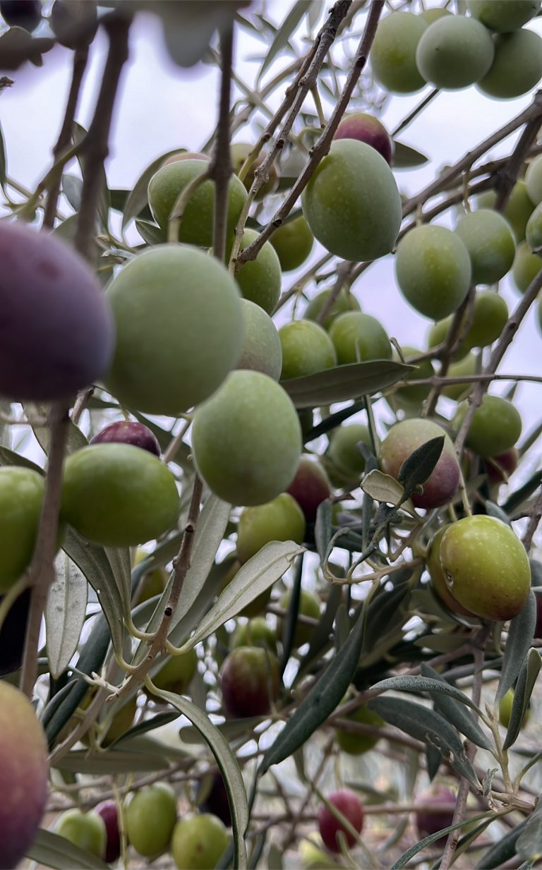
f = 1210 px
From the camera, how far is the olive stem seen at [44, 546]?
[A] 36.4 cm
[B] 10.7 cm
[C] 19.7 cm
C

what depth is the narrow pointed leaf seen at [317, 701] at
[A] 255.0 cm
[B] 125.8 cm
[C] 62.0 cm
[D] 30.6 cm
D

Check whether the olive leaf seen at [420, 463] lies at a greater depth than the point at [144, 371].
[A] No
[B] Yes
B

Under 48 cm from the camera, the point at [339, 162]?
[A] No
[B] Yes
B

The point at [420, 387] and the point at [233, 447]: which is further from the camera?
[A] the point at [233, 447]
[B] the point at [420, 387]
B

